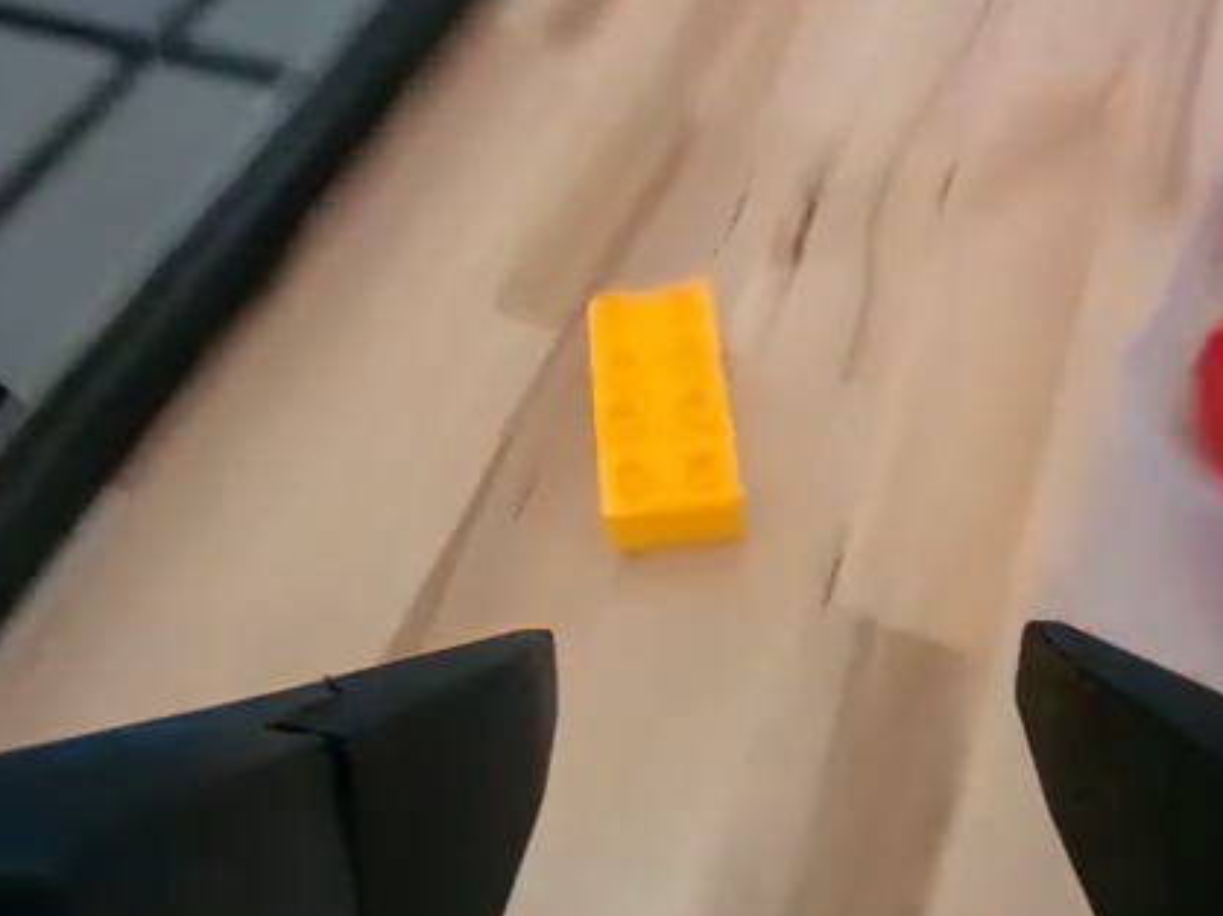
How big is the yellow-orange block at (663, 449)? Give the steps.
Real size ≈ 6.5 cm
Endpoints: (641, 294), (678, 546)
Size in the image = √((678 - 641)² + (546 - 294)²) = 255 px
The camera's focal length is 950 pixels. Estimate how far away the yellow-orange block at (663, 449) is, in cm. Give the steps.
Distance from the camera = focal length × real size / size in the image = 950 × 6.5 / 255 = 24.2 cm
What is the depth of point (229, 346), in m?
0.270
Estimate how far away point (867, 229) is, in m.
0.275
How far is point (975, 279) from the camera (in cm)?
26.3
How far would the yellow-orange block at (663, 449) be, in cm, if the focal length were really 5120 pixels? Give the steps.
Distance from the camera = focal length × real size / size in the image = 5120 × 6.5 / 255 = 130.5 cm
